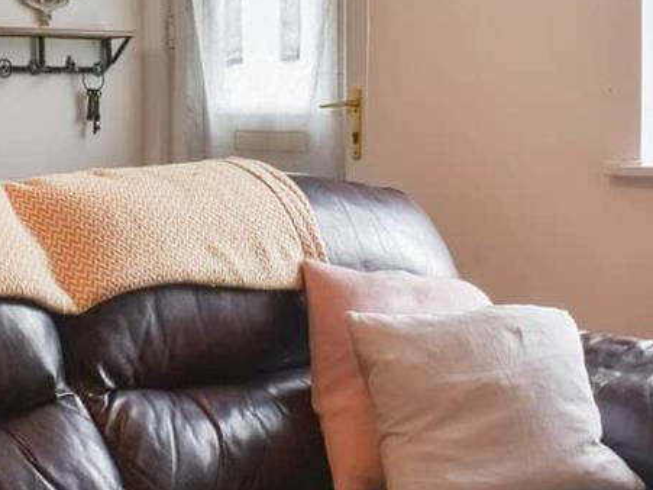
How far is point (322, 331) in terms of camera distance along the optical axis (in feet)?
7.54

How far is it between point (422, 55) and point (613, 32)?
1.78 feet

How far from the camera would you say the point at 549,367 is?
224cm

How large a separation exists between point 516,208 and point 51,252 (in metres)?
1.57

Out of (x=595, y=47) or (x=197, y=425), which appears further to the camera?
(x=595, y=47)

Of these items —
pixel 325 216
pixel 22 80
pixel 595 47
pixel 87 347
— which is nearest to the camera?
pixel 87 347

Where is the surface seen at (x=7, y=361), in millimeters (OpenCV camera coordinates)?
(-466, 171, 1947)

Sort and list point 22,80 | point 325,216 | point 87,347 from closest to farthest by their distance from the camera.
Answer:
point 87,347 < point 325,216 < point 22,80

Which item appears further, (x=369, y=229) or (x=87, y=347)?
(x=369, y=229)

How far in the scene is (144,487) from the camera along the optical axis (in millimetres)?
2030

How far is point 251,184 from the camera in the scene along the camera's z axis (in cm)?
245

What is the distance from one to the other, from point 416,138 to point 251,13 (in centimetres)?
86

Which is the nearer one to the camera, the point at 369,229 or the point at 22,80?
the point at 369,229

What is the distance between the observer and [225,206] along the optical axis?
2365mm

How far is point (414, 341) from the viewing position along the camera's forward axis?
220cm

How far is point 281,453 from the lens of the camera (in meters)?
2.22

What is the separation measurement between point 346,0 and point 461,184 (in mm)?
758

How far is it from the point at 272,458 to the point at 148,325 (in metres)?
0.30

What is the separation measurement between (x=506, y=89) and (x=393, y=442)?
1.45m

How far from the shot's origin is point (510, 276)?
3.43m

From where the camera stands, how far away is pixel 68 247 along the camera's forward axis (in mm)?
2127

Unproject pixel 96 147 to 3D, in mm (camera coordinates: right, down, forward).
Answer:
(-751, -317, 4315)

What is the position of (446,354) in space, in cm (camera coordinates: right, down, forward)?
(19, 17, 219)
